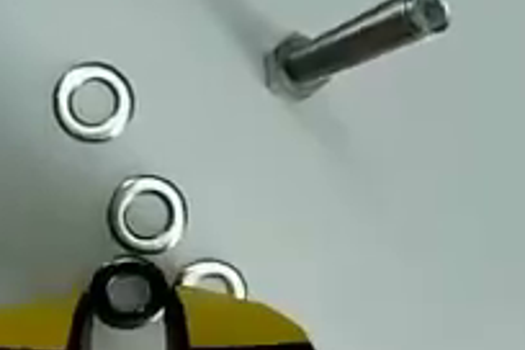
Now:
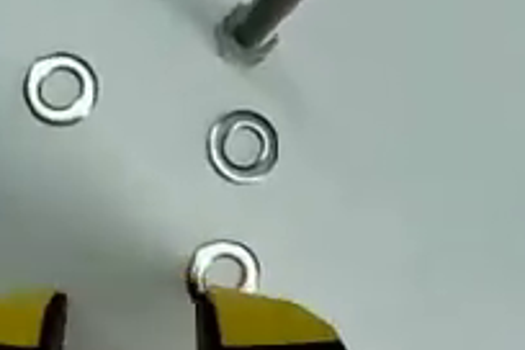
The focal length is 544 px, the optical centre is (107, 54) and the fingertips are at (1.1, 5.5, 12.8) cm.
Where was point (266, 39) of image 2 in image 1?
[320, 78]
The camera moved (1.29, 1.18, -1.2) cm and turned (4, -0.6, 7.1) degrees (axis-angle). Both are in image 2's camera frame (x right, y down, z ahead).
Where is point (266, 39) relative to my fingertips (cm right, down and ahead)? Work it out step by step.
In image 1: (320, 78)
Lens distortion: too large to triangulate
Estimated depth ≈ 13.7 cm
Right of the camera = (x − centre x) × depth ÷ focal length = (266 − 107) × 13.7 ÷ 544 = 4.0 cm
Down from the camera = (y − centre y) × depth ÷ focal length = (39 − 54) × 13.7 ÷ 544 = -0.4 cm
Offset = (right, down, depth) − fingertips = (4.0, -0.4, 13.7) − (1.1, 5.5, 12.8) = (2.9, -5.9, 0.9) cm
Between the fingers? no
